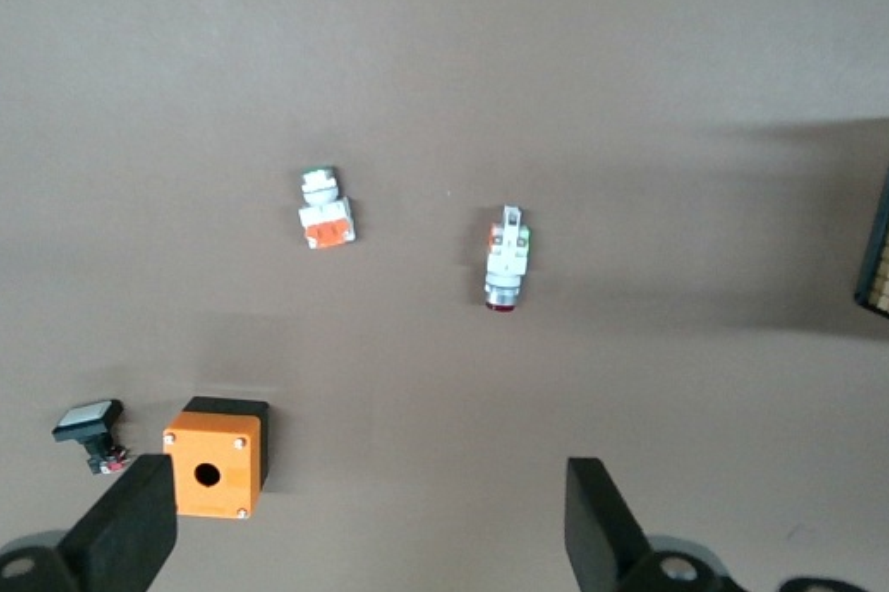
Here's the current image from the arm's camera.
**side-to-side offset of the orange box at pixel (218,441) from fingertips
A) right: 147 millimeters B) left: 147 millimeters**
B

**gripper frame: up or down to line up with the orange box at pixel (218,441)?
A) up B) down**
B

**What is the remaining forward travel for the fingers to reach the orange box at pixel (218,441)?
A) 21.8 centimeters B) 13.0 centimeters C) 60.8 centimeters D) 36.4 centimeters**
D

